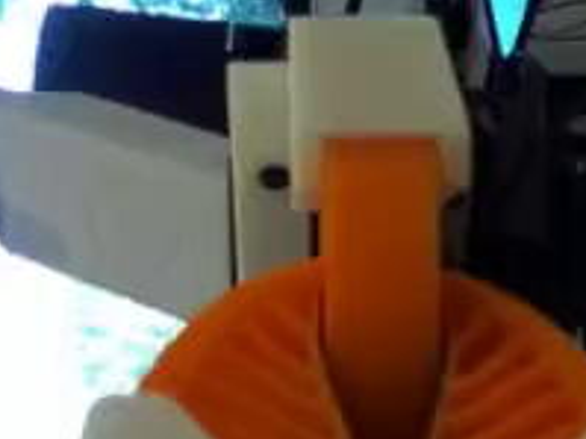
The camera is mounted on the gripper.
- the spot at (95, 104) range from camera: 32 centimeters
- camera depth of the holder near (351, 75): 23 centimeters
- closest to lens, the spot at (254, 263) or the spot at (528, 131): the spot at (254, 263)
